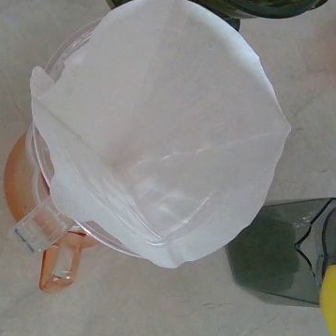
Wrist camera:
how far forward along the gripper's axis is the coffee filter @ (158, 123) relative to the finger tips
Measure in cm.
10.0 cm
What is the lateral distance, with direction, from the gripper tips to the coffee filter @ (158, 123)? Measure in cm.
right 1.2 cm
Is the target, the orange server @ (18, 188), left or right of where the fingers are?
left
